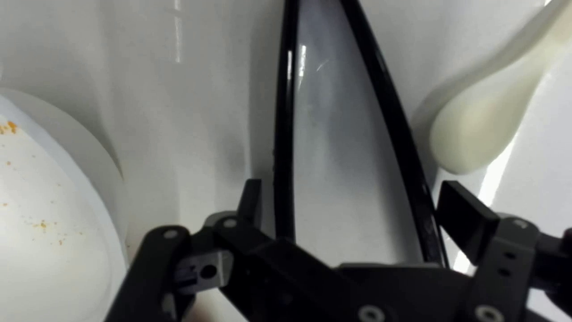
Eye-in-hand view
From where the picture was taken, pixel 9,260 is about 19.6 cm away.
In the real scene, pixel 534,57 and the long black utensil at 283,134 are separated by 10.9 cm, point to point.
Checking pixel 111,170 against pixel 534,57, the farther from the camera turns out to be pixel 111,170.
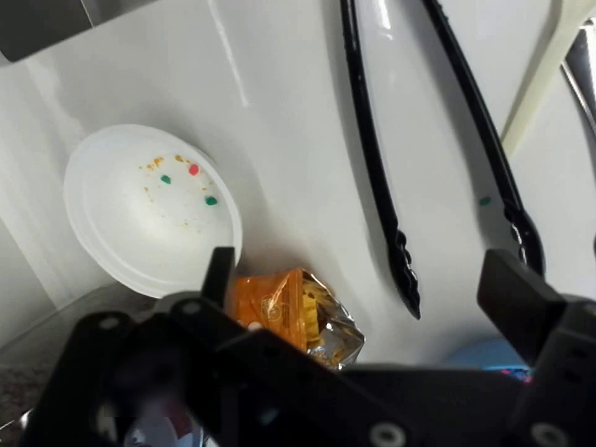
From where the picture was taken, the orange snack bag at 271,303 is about 34.3 cm away.
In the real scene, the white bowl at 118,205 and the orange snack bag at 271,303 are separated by 17.2 cm, point to point.
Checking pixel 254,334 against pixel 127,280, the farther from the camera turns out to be pixel 127,280.
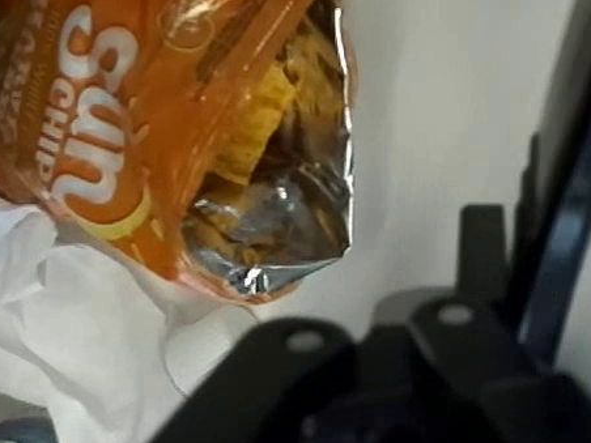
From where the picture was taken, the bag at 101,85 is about 28.3 cm away.
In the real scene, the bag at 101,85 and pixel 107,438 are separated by 17.8 cm, point to point.
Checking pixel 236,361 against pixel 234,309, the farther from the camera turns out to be pixel 234,309.
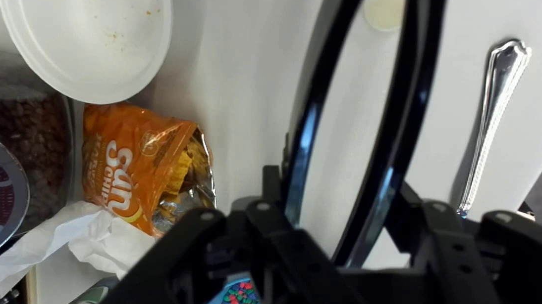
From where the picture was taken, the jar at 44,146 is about 30.3 cm away.
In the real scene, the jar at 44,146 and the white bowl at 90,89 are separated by 6.3 cm, point to point.
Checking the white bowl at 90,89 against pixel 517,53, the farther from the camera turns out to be the white bowl at 90,89.
